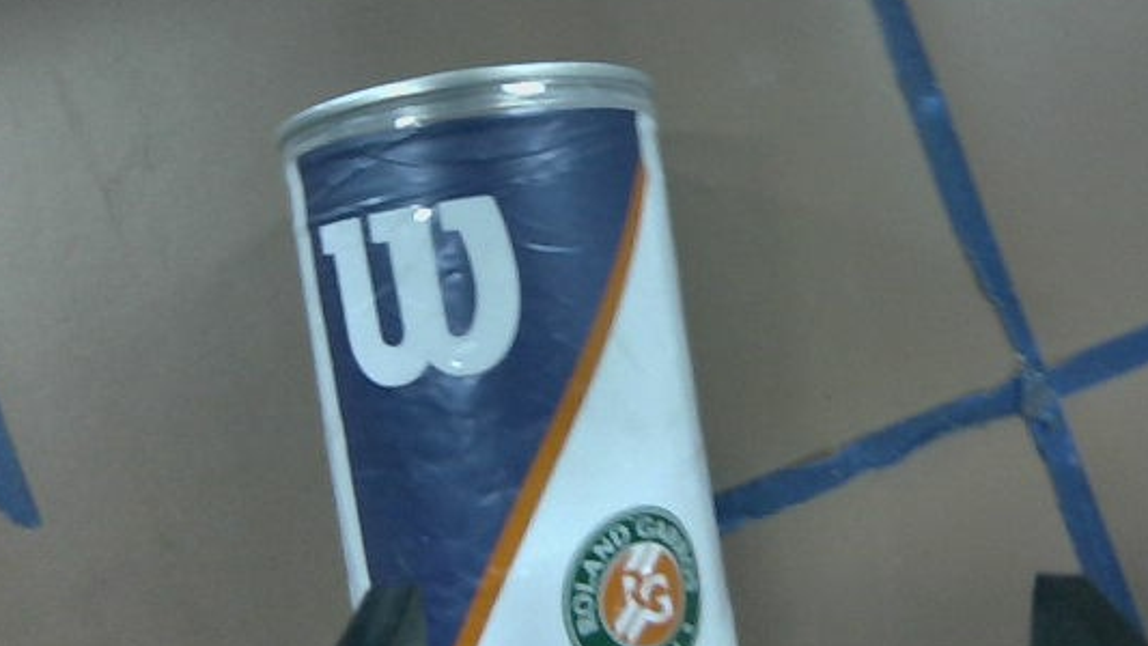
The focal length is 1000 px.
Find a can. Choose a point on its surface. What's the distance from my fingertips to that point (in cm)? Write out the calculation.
Where the fingertips would meet: pixel (719, 604), depth ≈ 16.0 cm
Can: pixel (500, 438), depth ≈ 17.1 cm
Ahead = object depth - fingertip depth = 17.1 - 16.0 = 1.1 cm
Right of the fingertips ≈ -3.7 cm
Down from the fingertips ≈ -2.4 cm
Total distance = √(ahead² + right² + down²) = √(1.1² + (-3.7)² + (-2.4)²) = 4.5 cm
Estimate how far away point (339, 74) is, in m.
0.242
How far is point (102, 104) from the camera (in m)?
0.236
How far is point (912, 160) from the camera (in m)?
0.256
